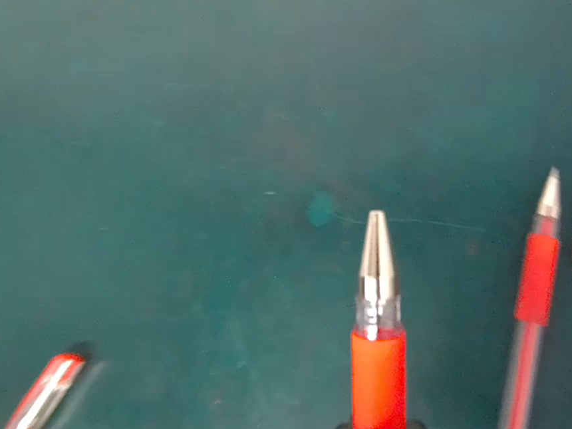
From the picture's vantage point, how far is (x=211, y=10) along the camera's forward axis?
25.5cm

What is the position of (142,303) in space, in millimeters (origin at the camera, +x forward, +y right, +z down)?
(222, -62, 37)

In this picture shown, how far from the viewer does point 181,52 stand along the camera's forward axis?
255 mm

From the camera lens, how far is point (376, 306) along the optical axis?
87mm

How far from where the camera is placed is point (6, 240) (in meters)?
0.264

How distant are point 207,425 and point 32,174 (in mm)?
161

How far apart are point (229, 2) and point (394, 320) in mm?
214

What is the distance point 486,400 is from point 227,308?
0.111m

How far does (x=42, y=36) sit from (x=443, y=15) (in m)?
0.239

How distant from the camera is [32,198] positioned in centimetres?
26.6

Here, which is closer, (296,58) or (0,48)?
(296,58)

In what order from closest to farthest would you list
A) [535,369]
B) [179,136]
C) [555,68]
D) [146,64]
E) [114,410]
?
[535,369]
[555,68]
[114,410]
[179,136]
[146,64]

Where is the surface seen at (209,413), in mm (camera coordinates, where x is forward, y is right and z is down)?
(195, -29, 75)

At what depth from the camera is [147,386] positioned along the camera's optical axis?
0.210 meters

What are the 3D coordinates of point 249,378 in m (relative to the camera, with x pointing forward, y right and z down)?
(0.192, -0.012, 0.062)

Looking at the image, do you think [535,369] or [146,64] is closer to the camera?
[535,369]

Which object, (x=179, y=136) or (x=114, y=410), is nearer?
(x=114, y=410)

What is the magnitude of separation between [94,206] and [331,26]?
0.479 ft

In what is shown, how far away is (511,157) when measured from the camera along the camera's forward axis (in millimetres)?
170

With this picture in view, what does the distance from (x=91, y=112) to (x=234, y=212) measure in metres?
0.108

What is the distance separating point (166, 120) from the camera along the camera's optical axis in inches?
9.68

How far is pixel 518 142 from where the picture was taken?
0.170m

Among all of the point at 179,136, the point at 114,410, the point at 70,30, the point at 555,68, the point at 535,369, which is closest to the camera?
the point at 535,369
